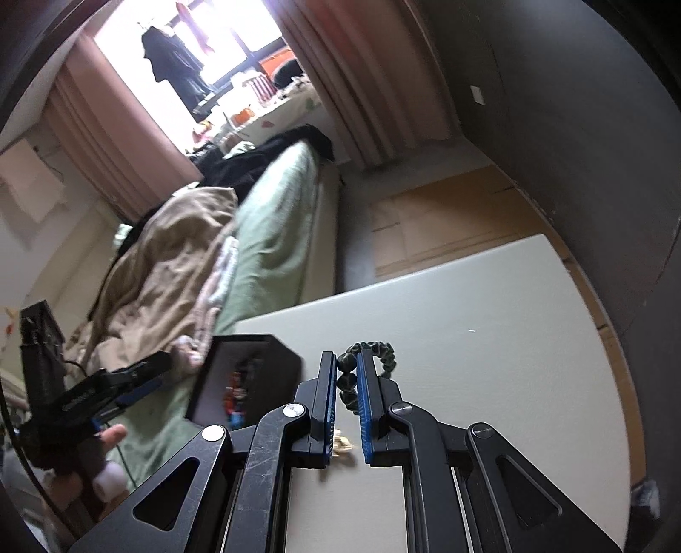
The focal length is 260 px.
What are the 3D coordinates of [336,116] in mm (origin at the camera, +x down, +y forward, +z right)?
(-949, 1182, -38)

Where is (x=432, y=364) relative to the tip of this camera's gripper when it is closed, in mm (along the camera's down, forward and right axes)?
(27, 88, 77)

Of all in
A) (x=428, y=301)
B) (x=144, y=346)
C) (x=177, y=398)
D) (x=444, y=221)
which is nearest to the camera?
(x=428, y=301)

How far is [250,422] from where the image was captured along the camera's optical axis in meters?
0.203

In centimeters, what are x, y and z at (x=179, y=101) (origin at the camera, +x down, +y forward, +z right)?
(-163.1, 145.0, -139.9)

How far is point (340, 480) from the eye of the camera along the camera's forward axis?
0.610ft

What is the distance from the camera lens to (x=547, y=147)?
51.6 cm

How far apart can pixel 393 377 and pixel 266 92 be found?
241.3 centimetres

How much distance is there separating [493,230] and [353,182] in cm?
95.2

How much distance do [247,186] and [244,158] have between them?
0.248 metres

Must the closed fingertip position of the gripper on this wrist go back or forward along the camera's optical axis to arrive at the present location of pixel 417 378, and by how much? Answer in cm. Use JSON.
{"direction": "forward", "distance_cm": 8.7}

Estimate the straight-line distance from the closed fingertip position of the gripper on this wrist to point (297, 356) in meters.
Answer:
0.165

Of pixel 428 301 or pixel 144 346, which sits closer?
pixel 428 301

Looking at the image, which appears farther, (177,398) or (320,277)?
(320,277)

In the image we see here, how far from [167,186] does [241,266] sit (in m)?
1.633

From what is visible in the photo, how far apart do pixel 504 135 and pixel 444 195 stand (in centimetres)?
39.8

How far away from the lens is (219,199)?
0.645m

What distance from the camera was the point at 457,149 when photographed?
1.230m

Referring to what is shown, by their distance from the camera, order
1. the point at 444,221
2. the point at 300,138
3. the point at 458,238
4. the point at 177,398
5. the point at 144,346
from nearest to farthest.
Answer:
the point at 177,398 → the point at 144,346 → the point at 458,238 → the point at 444,221 → the point at 300,138

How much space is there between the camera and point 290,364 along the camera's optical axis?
268 mm

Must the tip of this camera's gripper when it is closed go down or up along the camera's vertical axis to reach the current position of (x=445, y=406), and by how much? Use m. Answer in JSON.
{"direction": "down", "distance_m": 0.056}

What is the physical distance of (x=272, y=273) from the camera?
0.553 metres

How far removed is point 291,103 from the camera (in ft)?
4.037

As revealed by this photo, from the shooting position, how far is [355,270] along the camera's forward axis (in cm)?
102.4

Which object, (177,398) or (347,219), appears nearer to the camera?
(177,398)

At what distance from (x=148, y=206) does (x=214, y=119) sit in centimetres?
102.7

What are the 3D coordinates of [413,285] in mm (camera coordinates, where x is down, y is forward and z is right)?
(-9, 279, 76)
